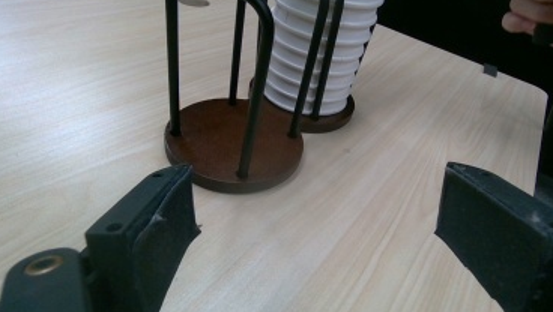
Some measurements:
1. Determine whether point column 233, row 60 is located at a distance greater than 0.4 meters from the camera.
nope
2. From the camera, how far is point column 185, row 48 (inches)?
Roughly 15.4 inches.
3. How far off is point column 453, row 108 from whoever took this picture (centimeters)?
The camera is 39.0 centimeters from point column 453, row 108.
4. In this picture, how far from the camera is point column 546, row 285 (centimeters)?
Looks like 6.1 centimeters.
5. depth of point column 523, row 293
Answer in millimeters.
Maybe 65 millimeters.
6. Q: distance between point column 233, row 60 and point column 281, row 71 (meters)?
Best guess: 0.042 meters.
